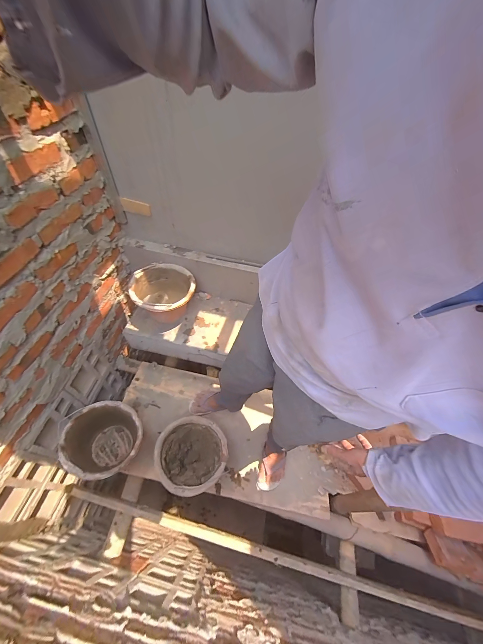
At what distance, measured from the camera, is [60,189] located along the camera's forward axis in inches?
27.46

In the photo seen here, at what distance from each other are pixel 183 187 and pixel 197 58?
0.578m

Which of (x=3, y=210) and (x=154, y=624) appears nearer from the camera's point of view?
(x=154, y=624)

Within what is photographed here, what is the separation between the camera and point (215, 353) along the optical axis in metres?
0.993

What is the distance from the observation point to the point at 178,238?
3.279 feet

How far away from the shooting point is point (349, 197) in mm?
169

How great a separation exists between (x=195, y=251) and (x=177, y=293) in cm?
19.0

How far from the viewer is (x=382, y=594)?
829mm

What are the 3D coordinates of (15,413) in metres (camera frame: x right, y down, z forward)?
(-0.643, 0.261, 0.700)

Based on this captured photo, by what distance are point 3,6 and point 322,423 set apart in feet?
1.816

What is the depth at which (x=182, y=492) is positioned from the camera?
0.792m

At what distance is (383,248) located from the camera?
168 millimetres

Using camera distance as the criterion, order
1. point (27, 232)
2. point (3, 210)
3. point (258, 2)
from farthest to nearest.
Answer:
point (27, 232) > point (3, 210) > point (258, 2)

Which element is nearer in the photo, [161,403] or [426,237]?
[426,237]

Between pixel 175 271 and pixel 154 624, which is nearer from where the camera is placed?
pixel 154 624

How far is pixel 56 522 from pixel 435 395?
1.349 m

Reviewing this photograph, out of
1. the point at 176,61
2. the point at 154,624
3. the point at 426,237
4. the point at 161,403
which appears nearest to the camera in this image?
the point at 426,237

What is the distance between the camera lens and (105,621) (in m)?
0.476

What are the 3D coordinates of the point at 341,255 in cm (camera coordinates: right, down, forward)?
(8.2, -5.5, 20.3)

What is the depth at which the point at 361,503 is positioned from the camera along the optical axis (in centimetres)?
78.7

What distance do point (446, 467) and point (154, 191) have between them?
3.190ft

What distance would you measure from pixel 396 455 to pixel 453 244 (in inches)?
16.75

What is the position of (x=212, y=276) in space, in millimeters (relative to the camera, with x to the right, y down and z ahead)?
(-124, -195, 1067)
